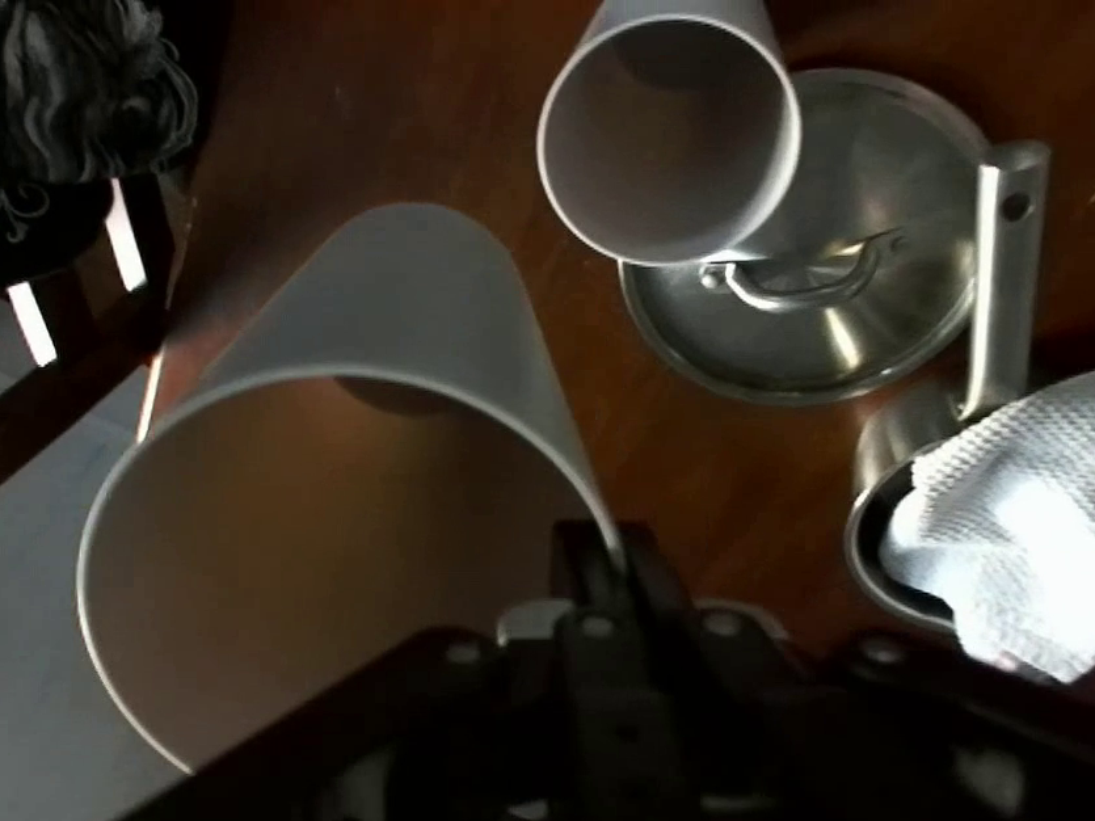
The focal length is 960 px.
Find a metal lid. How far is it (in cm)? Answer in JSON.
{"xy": [809, 323], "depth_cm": 54.3}
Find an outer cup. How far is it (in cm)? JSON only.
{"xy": [325, 513], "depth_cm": 24.8}
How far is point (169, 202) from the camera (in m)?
0.641
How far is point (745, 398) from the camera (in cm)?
57.9
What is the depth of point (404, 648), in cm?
12.2
